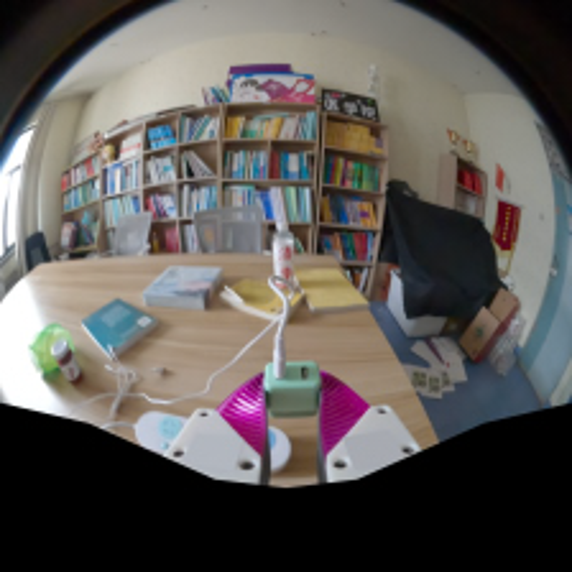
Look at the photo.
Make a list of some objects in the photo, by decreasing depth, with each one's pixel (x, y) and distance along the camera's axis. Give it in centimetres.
wooden bookshelf: [305, 231]; 194.8 cm
wooden bookshelf: [453, 195]; 171.2 cm
gray chair: [131, 233]; 169.6 cm
wooden bookshelf: [374, 146]; 164.8 cm
cardboard box: [412, 328]; 156.6 cm
gray chair: [220, 228]; 140.9 cm
open yellow book: [325, 289]; 69.2 cm
clear plastic bottle: [284, 241]; 63.0 cm
open yellow book: [254, 297]; 61.9 cm
thick gray book: [182, 287]; 61.2 cm
blue book: [116, 325]; 45.4 cm
white power strip: [157, 430]; 23.1 cm

